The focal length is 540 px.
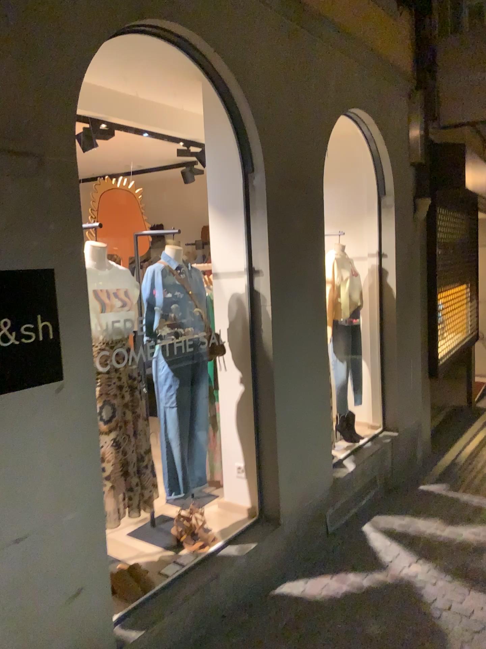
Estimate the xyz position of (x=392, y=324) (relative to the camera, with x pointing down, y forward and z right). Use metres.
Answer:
(0.06, 4.71, 1.31)

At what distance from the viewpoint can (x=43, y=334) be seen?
185 centimetres

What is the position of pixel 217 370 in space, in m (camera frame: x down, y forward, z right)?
(0.32, 3.23, -0.15)

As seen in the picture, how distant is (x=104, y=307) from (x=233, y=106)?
129cm

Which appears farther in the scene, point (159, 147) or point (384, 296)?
point (384, 296)

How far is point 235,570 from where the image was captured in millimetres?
2857

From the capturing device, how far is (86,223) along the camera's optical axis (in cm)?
237

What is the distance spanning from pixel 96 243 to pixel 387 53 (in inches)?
129

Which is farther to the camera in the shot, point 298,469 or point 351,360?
point 351,360

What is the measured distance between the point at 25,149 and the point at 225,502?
2.46 metres

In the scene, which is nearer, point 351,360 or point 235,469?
point 235,469

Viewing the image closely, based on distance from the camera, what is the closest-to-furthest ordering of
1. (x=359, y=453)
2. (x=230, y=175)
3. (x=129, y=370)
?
(x=129, y=370) < (x=230, y=175) < (x=359, y=453)

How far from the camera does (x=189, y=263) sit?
9.94ft

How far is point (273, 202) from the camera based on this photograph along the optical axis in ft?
10.2

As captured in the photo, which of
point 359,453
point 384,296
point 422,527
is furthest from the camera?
point 384,296

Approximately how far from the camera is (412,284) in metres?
4.80

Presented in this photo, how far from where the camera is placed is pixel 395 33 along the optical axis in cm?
457

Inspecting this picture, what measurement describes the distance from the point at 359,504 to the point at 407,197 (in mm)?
2640

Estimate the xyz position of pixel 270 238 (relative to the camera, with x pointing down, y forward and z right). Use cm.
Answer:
(-46, 312, 17)

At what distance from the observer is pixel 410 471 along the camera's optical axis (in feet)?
15.9

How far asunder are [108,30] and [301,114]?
56.4 inches

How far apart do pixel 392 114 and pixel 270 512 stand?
3329 millimetres

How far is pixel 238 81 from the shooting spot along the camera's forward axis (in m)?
2.79
